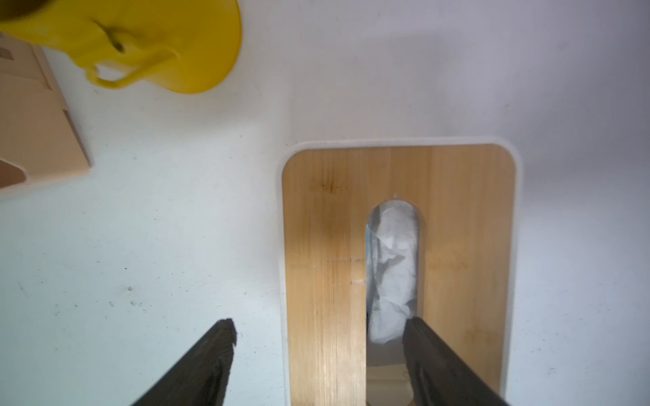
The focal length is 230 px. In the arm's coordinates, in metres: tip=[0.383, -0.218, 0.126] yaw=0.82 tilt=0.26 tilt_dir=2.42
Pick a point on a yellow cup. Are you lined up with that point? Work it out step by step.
Yellow cup: pixel (172, 43)
Where the gripper would land: (321, 293)
Gap right in the picture ≈ -0.072 m
Gap up in the picture ≈ 0.116 m
Picture right, in the arm's axes = (cos(yaw), sin(yaw)) = (cos(0.82), sin(0.82)) = (0.682, 0.731)
Picture up, in the arm's axes = (-sin(yaw), cos(yaw)) = (-0.731, 0.682)
Move = gap right * picture right + gap up * picture up = -0.072 * (0.682, 0.731) + 0.116 * (-0.731, 0.682) = (-0.134, 0.026) m
New position = tip + move = (0.383, -0.218) + (-0.134, 0.026) = (0.249, -0.192) m
Distance to move = sqrt((-0.134)^2 + 0.026^2) = 0.136 m
Lined up (within 0.02 m)? 0.136 >= 0.02, so no
